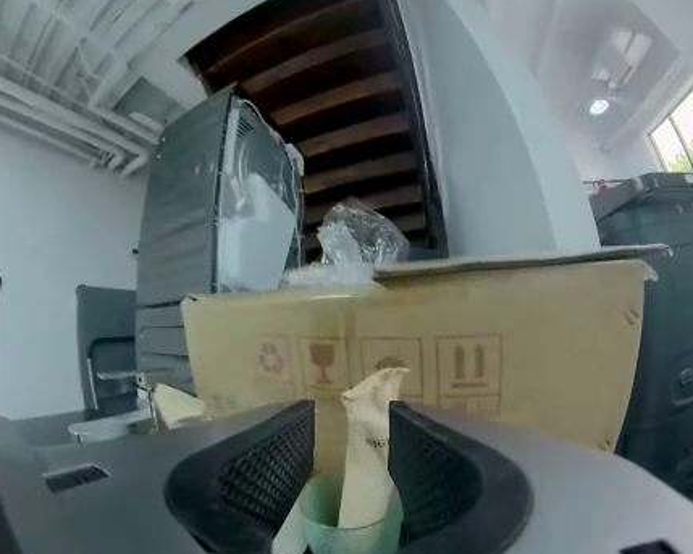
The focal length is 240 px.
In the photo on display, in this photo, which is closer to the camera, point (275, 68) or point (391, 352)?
point (391, 352)

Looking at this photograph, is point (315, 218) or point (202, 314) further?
point (315, 218)

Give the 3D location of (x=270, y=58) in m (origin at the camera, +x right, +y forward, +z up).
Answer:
(-0.487, 1.198, 1.363)

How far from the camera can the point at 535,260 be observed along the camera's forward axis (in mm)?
144

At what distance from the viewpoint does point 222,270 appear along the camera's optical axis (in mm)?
681

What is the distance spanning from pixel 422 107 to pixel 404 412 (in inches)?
76.16

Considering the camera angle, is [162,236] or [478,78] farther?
[162,236]

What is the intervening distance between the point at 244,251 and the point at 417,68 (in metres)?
1.668

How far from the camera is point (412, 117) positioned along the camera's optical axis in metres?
1.363

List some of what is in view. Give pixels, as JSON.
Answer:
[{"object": "cup", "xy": [346, 543]}, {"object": "toothbrush", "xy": [370, 449]}]

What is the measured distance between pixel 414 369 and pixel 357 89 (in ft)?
5.500

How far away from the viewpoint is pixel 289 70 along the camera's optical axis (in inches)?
47.92

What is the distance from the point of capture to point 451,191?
1396mm

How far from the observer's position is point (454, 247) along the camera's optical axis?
1609 mm

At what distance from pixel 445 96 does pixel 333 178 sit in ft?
3.279

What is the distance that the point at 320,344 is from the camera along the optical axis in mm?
210

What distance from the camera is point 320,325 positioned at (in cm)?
20.9

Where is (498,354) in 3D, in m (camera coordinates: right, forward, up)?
(0.112, 0.157, -0.057)
